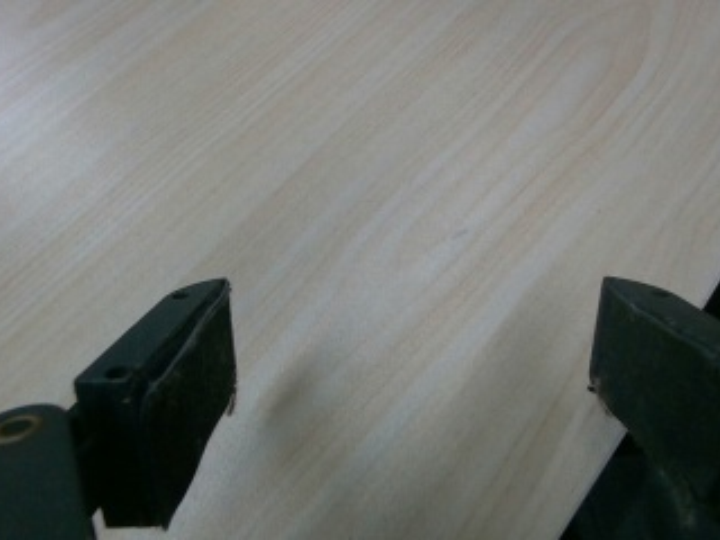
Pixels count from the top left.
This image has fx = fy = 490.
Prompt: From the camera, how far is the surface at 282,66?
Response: Around 168 millimetres

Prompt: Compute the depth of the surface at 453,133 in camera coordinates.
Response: Around 148 millimetres

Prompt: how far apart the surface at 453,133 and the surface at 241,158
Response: Around 65 millimetres

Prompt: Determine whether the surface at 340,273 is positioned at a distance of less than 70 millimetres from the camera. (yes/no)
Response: No

